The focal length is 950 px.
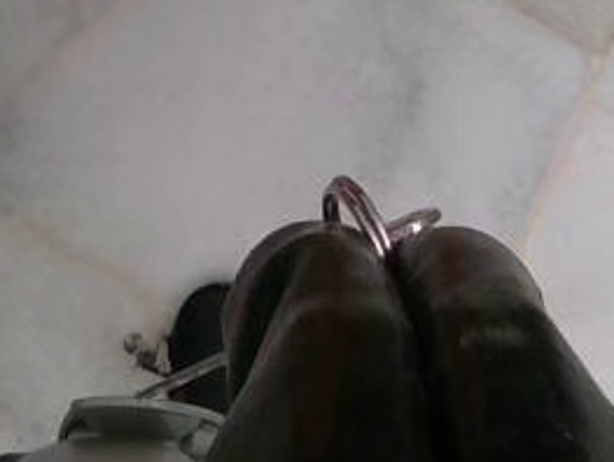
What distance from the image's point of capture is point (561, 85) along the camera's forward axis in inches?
24.62

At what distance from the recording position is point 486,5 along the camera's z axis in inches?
24.56

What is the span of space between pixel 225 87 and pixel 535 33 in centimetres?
21.2

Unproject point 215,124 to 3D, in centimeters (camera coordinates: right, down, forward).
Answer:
(-6.1, -7.2, 62.9)

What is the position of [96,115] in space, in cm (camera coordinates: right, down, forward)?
(-14.1, -7.8, 63.0)

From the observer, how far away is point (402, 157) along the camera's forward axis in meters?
0.628

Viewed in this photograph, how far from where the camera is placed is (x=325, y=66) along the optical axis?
626 mm

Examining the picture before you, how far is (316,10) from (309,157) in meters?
0.099

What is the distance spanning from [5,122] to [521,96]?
1.136 ft

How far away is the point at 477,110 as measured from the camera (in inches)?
24.66

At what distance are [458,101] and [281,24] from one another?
130mm

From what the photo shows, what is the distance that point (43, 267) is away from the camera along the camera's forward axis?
0.634 meters

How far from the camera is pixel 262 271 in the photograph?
9.3cm

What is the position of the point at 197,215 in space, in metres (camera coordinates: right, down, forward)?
(-0.074, -0.011, 0.631)

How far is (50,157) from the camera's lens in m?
0.632

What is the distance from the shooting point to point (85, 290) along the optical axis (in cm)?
63.4

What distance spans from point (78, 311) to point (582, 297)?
33.9cm
